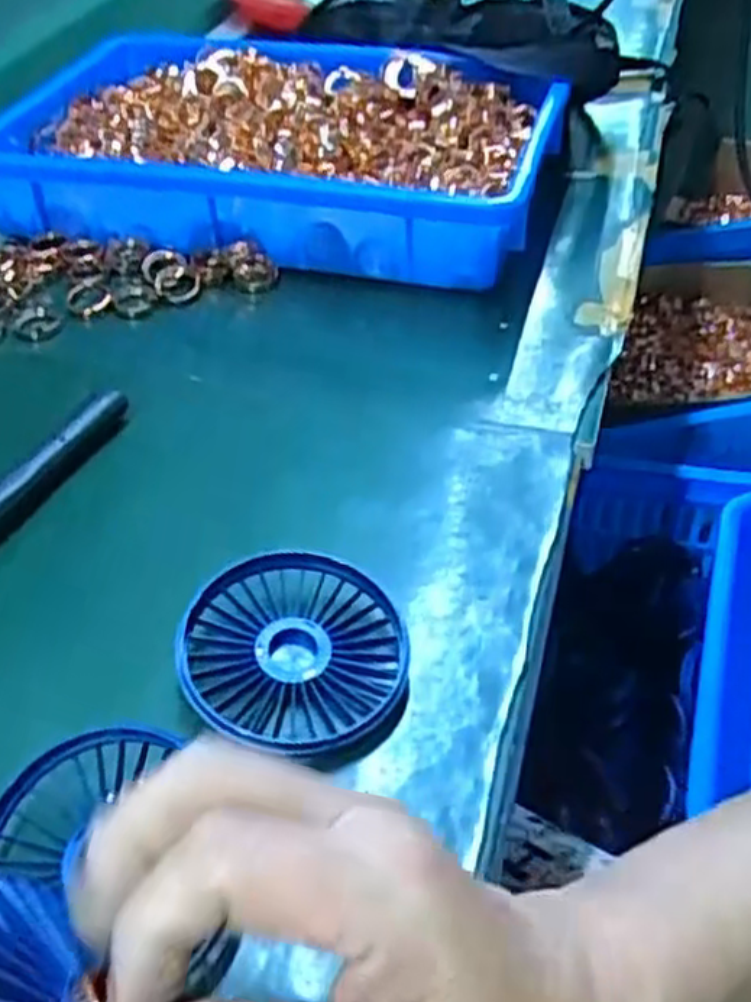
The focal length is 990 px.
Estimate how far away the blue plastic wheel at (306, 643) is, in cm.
38.2
